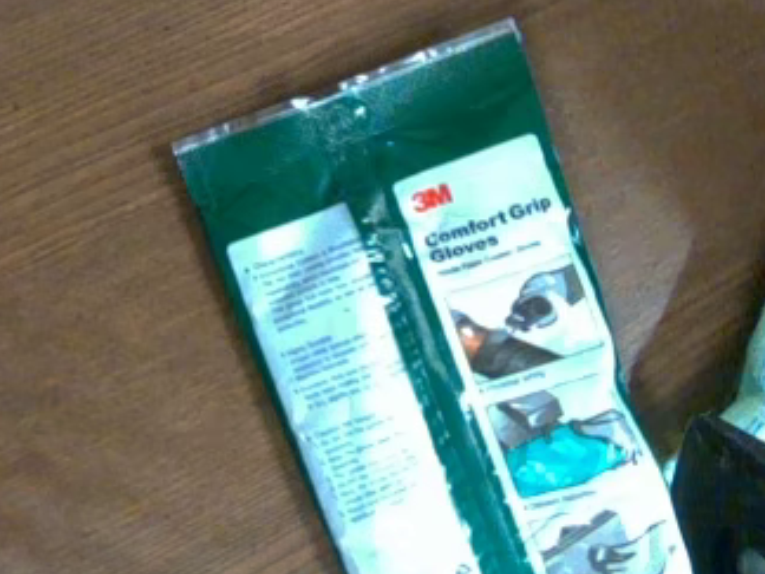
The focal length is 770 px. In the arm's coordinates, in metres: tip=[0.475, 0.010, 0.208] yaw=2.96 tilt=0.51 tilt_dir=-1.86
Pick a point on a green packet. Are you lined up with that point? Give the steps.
Green packet: at (381, 192)
Going straight down, the gripper lands at: (268, 308)
Error right in the image ≈ 0.043 m
Error up in the image ≈ 0.046 m
Image right, in the arm's axes = (cos(yaw), sin(yaw)) = (cos(2.96), sin(2.96)) = (-0.984, 0.181)
Image up, in the arm's axes = (-sin(yaw), cos(yaw)) = (-0.181, -0.984)
Move = error right · image right + error up · image up = 0.043 · (-0.984, 0.181) + 0.046 · (-0.181, -0.984) = (-0.051, -0.037) m
Target = tip + move = (0.475, 0.010) + (-0.051, -0.037) = (0.424, -0.027) m
Distance to move = √((-0.051)² + (-0.037)²) = 0.063 m
Lined up (within 0.02 m)? 0.063 ≥ 0.02, so no
